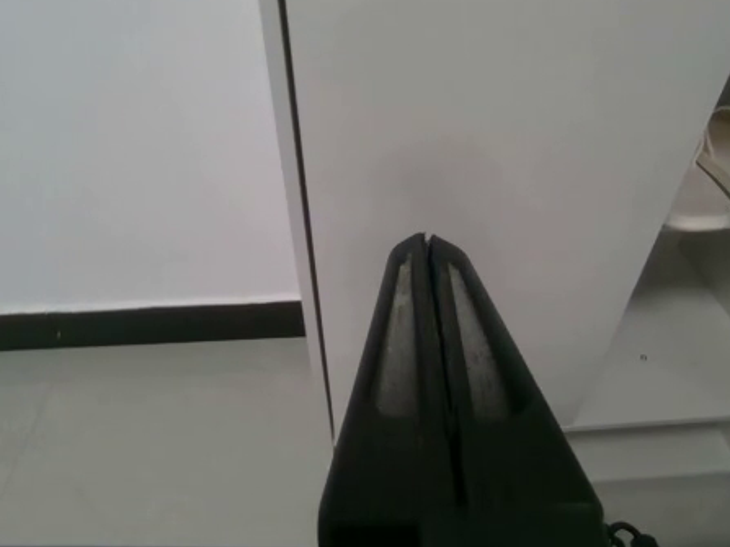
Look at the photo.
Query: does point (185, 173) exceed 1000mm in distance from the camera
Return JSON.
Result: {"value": false}
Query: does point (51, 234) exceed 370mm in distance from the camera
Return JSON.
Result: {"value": true}
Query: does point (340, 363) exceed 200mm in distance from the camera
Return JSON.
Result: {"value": true}
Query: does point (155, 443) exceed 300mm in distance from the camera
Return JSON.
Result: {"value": true}
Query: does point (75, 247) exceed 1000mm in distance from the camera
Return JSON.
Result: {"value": false}
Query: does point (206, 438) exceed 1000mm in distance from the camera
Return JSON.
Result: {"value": false}
